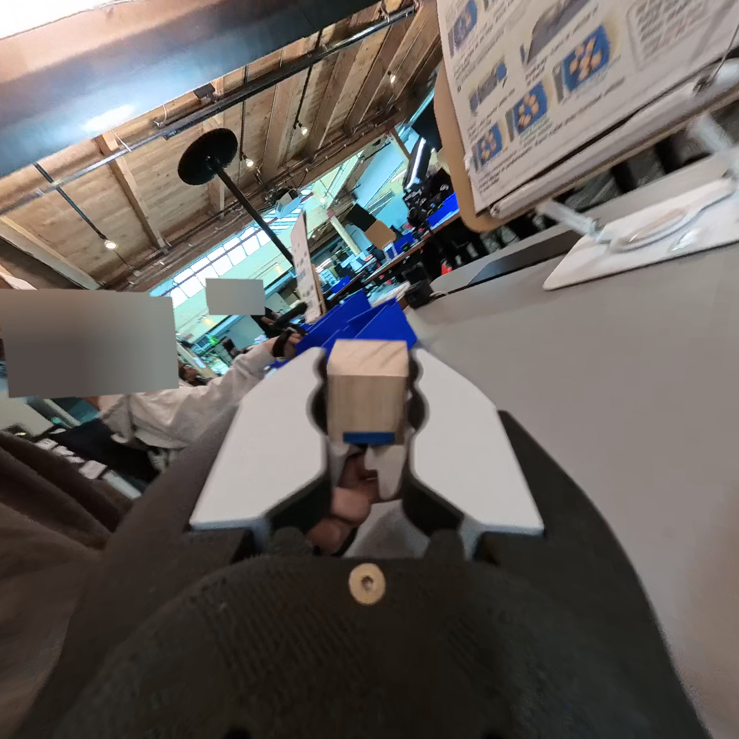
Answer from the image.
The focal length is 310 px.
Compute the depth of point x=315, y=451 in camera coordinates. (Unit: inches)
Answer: Approximately 3.1 inches.
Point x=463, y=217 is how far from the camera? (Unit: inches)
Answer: 18.3 inches, roughly.
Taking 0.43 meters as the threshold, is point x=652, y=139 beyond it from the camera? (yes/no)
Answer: no
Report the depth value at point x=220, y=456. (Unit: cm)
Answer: It's 7.7 centimeters away.
